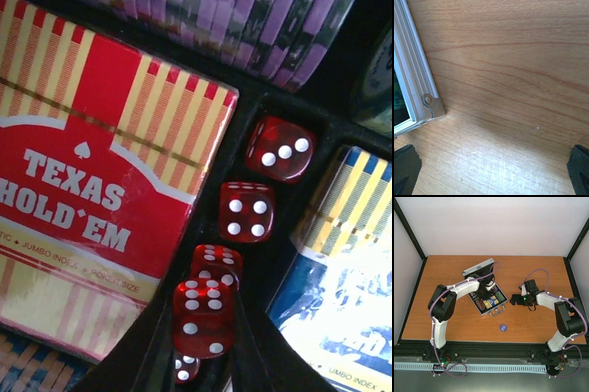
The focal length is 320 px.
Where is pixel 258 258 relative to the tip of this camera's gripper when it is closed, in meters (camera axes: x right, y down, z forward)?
(0.017, -0.015, 0.006)

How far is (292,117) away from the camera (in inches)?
3.57

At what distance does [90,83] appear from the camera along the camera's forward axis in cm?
8.2

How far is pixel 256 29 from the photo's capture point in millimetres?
65

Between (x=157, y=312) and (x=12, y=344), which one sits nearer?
(x=157, y=312)

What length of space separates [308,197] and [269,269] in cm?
2.6

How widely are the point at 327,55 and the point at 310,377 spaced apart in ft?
0.277

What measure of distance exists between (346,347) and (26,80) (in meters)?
0.116

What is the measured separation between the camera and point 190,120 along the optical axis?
0.082 meters

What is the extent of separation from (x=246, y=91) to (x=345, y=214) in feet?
0.138

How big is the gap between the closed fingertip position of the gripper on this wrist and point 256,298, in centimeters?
1.8

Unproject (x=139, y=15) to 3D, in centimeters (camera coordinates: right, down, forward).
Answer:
(-1.3, -4.1, 7.3)

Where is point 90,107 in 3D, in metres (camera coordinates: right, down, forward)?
(-0.027, -0.023, 0.083)

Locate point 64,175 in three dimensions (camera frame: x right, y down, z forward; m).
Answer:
(-0.035, -0.006, 0.087)

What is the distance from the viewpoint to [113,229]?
9.0 cm

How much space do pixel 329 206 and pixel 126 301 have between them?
6.4 centimetres

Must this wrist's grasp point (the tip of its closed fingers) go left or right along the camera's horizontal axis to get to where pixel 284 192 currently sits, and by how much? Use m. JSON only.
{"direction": "right", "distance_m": 0.024}

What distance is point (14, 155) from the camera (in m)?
0.087

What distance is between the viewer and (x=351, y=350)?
93 mm

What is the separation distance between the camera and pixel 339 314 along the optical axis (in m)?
0.090

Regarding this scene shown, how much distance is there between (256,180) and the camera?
0.327ft

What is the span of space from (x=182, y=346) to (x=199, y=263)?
0.080ft

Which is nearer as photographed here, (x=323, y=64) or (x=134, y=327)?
(x=134, y=327)
